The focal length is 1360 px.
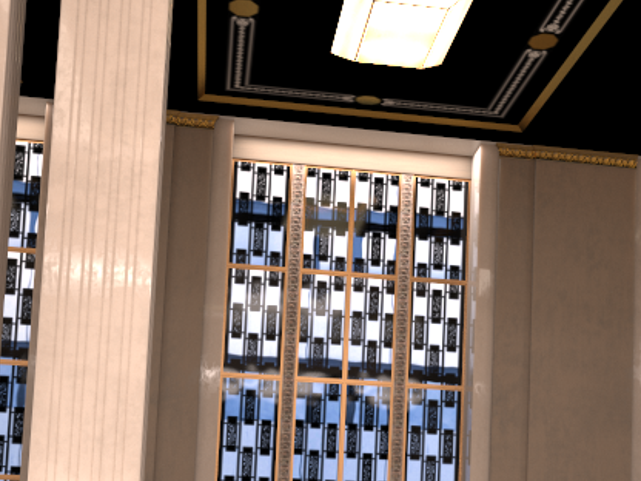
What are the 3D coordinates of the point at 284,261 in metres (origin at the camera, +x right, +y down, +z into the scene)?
(-0.43, 0.27, 16.93)

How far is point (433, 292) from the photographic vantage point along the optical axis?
1701 cm

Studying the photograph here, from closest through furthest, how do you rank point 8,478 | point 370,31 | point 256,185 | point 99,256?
point 99,256, point 370,31, point 8,478, point 256,185

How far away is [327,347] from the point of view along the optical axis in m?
16.7

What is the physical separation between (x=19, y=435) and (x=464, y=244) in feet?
19.2

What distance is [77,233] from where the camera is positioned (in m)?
9.31

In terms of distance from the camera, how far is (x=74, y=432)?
9009mm

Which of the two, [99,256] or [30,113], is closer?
[99,256]

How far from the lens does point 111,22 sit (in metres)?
9.65

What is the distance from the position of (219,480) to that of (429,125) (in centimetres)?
494

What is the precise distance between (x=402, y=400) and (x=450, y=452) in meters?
0.88

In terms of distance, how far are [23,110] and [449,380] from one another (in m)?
5.97

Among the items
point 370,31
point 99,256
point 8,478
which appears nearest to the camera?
point 99,256

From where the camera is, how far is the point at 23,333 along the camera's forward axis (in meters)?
16.5

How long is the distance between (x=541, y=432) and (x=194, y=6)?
6.39 m

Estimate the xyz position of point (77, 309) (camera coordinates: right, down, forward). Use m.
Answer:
(-1.58, 0.47, 9.20)

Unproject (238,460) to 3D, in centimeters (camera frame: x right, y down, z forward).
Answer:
(-99, 263, 1632)

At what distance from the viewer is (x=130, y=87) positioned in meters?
9.57

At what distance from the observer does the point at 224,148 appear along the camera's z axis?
1659 cm

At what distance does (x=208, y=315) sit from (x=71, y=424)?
23.3 ft

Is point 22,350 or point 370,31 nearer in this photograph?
point 370,31

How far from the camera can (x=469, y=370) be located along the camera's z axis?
650 inches
